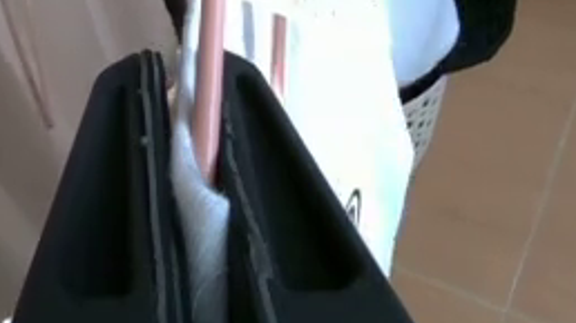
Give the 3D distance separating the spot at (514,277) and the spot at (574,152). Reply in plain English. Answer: 0.31m or so.
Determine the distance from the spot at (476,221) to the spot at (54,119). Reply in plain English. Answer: About 0.84m apart.
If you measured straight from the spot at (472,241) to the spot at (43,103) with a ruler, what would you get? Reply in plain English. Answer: ~0.85m
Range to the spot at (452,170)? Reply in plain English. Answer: The depth is 1.59m.
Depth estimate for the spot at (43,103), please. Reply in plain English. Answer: Roughly 1.29m from the viewpoint.
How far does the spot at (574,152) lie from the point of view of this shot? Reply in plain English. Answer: 1.58m, roughly.
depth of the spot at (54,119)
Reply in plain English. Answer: About 1.34m from the camera.
